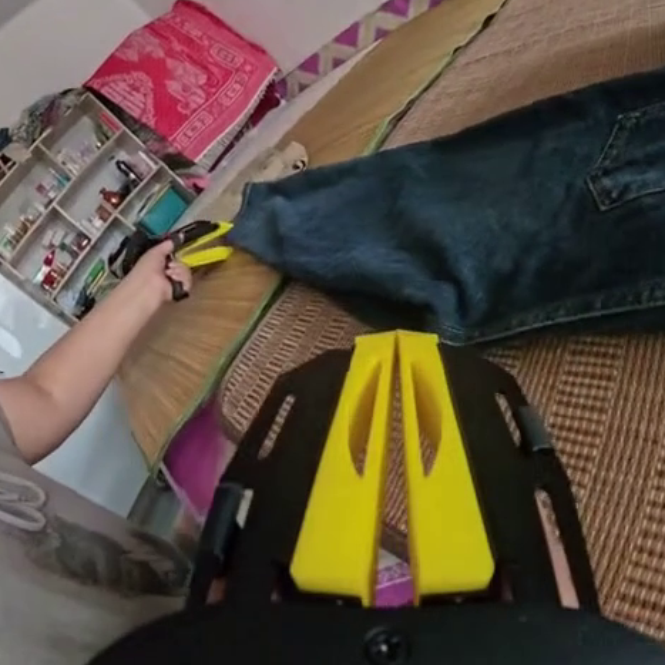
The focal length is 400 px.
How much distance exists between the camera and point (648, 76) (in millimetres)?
234

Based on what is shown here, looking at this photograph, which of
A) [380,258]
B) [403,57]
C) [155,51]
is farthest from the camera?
[155,51]

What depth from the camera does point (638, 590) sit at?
0.124 metres

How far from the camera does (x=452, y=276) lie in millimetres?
300

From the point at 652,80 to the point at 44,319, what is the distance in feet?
8.062

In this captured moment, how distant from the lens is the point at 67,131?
7.471 ft

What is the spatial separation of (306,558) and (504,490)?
38 mm

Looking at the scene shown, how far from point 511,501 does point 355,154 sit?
2.356ft

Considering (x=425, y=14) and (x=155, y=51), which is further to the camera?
(x=155, y=51)

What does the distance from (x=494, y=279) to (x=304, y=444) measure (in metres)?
0.231

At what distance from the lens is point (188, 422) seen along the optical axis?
545 millimetres

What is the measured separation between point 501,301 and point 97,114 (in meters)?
3.037

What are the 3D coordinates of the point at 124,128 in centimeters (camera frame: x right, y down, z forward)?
(-141.6, -131.5, 233.8)

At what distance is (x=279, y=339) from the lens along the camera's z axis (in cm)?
49.5

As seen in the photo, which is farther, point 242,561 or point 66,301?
point 66,301

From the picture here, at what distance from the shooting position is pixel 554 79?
0.427m

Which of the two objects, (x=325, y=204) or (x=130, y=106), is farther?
(x=130, y=106)

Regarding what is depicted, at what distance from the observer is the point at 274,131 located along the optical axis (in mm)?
1841

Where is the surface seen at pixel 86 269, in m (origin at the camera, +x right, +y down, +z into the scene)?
(-1.648, -0.408, 2.449)

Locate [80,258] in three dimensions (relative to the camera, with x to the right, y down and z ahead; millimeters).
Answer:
(-1653, -471, 2380)

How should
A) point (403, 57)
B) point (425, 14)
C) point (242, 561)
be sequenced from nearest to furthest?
point (242, 561) < point (403, 57) < point (425, 14)

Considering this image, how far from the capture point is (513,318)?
23.8 cm

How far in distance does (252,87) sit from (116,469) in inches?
99.44
